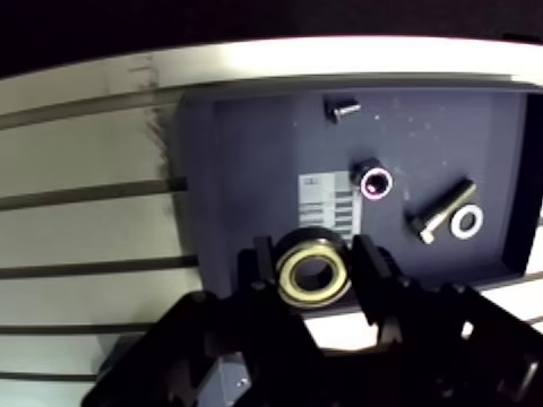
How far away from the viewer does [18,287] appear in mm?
252

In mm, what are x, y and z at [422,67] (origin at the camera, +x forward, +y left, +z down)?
(221, -84, -75)

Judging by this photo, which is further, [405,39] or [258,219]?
[258,219]

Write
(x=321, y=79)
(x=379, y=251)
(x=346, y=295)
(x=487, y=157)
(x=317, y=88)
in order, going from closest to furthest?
(x=379, y=251), (x=317, y=88), (x=321, y=79), (x=487, y=157), (x=346, y=295)

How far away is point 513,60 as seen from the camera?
0.224 metres

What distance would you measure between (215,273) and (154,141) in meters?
0.077

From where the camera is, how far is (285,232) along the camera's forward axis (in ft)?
0.810

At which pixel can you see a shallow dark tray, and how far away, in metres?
(234, 163), 0.227 metres

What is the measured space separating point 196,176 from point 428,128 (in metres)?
0.130

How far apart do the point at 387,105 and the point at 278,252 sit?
0.106 metres

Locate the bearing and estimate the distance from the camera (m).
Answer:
(313, 280), 0.182 m

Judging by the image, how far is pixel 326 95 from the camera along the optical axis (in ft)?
0.711

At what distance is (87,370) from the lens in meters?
0.288

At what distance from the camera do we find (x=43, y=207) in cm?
23.2

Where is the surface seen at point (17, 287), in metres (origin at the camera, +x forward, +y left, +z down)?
(0.252, 0.170, 0.057)

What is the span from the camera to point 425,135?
0.231 m

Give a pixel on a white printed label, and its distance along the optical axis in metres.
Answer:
(324,200), 0.241 metres

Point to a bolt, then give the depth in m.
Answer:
(442, 210), 0.242 m

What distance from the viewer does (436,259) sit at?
26.7 cm

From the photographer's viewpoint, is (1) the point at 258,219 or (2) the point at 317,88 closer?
(2) the point at 317,88

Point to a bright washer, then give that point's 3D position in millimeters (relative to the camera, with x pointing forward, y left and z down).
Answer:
(466, 223), at (258, -125, 12)

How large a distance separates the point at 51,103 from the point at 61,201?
0.198 feet

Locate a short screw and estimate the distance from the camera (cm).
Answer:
(342, 107), 21.3 cm
